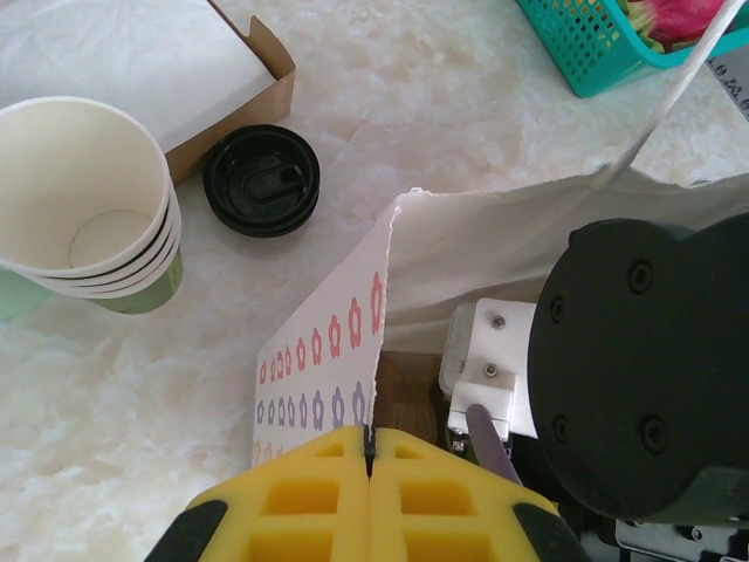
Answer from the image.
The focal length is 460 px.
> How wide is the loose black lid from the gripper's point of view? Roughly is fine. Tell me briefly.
Around 9 centimetres across.
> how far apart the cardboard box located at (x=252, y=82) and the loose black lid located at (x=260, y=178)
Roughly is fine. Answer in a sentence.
I'd say 8 centimetres.
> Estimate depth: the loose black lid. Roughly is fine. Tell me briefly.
Roughly 37 centimetres from the viewpoint.
